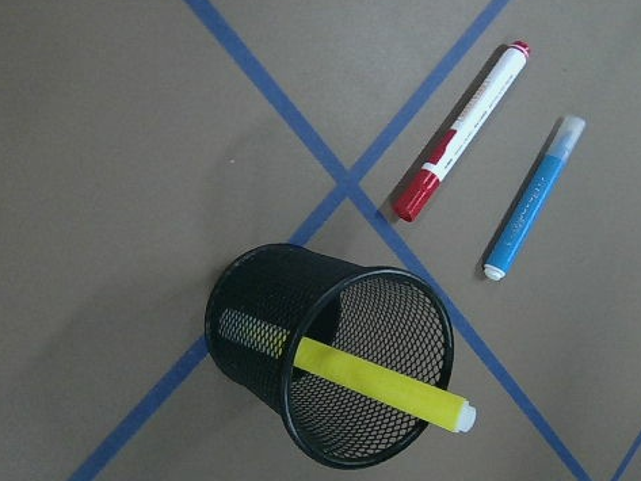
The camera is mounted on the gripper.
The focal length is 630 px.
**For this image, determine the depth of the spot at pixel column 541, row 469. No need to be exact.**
49 centimetres.

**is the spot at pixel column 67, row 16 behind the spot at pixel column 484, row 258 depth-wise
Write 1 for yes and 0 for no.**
0

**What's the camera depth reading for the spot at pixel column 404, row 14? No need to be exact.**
37 centimetres.

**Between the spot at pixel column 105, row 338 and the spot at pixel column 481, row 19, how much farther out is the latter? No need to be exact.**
9 centimetres.

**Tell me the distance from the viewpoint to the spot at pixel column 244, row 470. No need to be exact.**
35 centimetres.

